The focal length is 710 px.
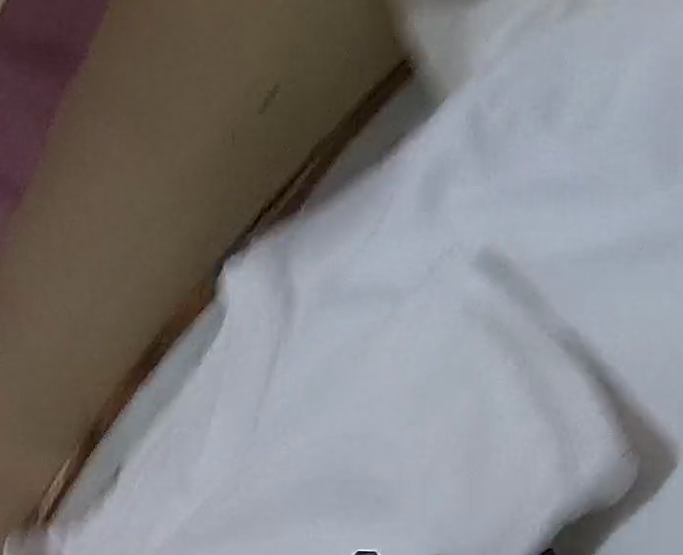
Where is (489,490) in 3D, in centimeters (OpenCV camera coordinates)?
(3.1, 4.4, 14.4)

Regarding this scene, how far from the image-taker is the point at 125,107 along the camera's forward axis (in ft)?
1.07

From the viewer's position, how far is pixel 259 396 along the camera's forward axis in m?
0.27

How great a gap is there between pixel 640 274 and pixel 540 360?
0.04 m

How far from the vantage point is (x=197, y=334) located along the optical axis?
1.135 feet

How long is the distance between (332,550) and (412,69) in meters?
0.26

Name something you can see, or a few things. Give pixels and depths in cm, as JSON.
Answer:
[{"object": "sleeve", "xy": [460, 413], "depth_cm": 16.4}]

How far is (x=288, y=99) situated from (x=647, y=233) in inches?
8.87

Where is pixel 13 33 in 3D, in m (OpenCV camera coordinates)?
(-0.144, -0.110, 0.279)

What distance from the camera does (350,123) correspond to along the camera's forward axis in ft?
1.20

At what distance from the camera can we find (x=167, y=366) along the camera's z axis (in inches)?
13.89

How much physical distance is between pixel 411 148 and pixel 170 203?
0.456 feet

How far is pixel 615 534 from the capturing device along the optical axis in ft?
0.45

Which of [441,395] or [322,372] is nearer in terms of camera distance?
[441,395]

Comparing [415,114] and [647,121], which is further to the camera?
[415,114]

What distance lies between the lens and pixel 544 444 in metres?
0.14

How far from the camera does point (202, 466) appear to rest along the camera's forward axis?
269 mm

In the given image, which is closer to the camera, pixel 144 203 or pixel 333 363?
pixel 333 363
